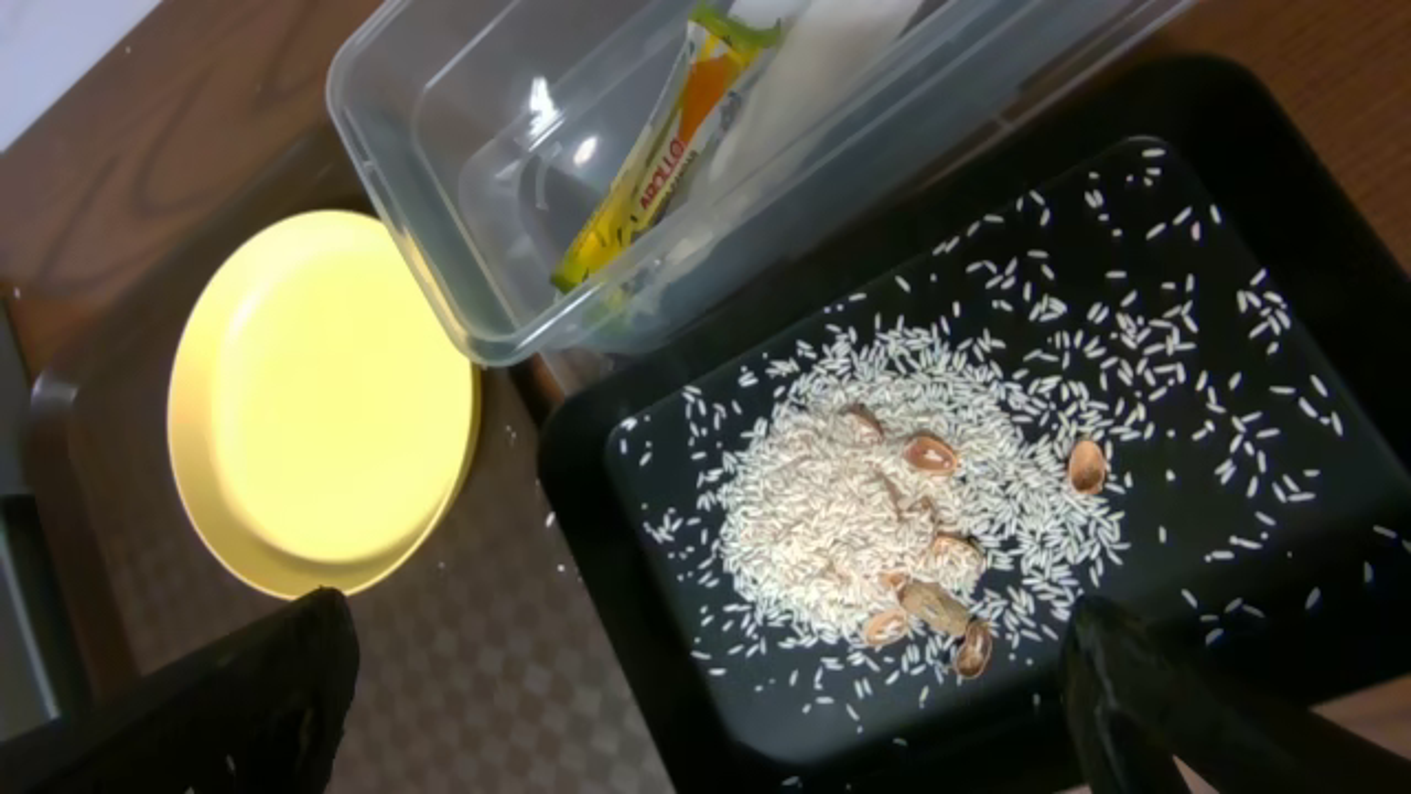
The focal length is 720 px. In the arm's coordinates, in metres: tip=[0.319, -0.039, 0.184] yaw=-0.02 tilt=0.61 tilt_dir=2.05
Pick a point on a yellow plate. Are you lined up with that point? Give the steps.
Yellow plate: pixel (325, 384)
Spot straight below the gripper: (858, 531)
Offset right in the picture ≈ -0.260 m
Offset up in the picture ≈ 0.063 m
Picture right, in the arm's axes = (cos(yaw), sin(yaw)) = (cos(-0.02), sin(-0.02)) = (1.000, -0.020)
Picture up, in the arm's axes = (-sin(yaw), cos(yaw)) = (0.020, 1.000)
Move = offset right * picture right + offset up * picture up = -0.260 * (1.000, -0.020) + 0.063 * (0.020, 1.000) = (-0.259, 0.068) m
New position = tip + move = (0.319, -0.039) + (-0.259, 0.068) = (0.060, 0.029) m
Length of the move = sqrt((-0.259)^2 + 0.068^2) = 0.268 m
Lined up (within 0.02 m)? 0.268 >= 0.02, so no
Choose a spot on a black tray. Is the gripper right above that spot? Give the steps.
Black tray: pixel (1257, 168)
Spot straight below the gripper: (858, 531)
Offset right in the picture ≈ 0.134 m
Offset up in the picture ≈ 0.124 m
Picture right, in the arm's axes = (cos(yaw), sin(yaw)) = (cos(-0.02), sin(-0.02)) = (1.000, -0.020)
Picture up, in the arm's axes = (-sin(yaw), cos(yaw)) = (0.020, 1.000)
Move = offset right * picture right + offset up * picture up = 0.134 * (1.000, -0.020) + 0.124 * (0.020, 1.000) = (0.136, 0.121) m
New position = tip + move = (0.319, -0.039) + (0.136, 0.121) = (0.455, 0.082) m
Length of the move = sqrt(0.136^2 + 0.121^2) = 0.182 m
Lined up (within 0.02 m)? 0.182 >= 0.02, so no
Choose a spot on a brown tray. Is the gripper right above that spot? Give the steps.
Brown tray: pixel (492, 704)
Spot straight below the gripper: (858, 531)
Offset right in the picture ≈ -0.161 m
Offset up in the picture ≈ -0.082 m
Picture right, in the arm's axes = (cos(yaw), sin(yaw)) = (cos(-0.02), sin(-0.02)) = (1.000, -0.020)
Picture up, in the arm's axes = (-sin(yaw), cos(yaw)) = (0.020, 1.000)
Move = offset right * picture right + offset up * picture up = -0.161 * (1.000, -0.020) + (-0.082) * (0.020, 1.000) = (-0.163, -0.079) m
New position = tip + move = (0.319, -0.039) + (-0.163, -0.079) = (0.156, -0.118) m
Length of the move = sqrt((-0.163)^2 + (-0.079)^2) = 0.181 m
Lined up (within 0.02 m)? 0.181 >= 0.02, so no
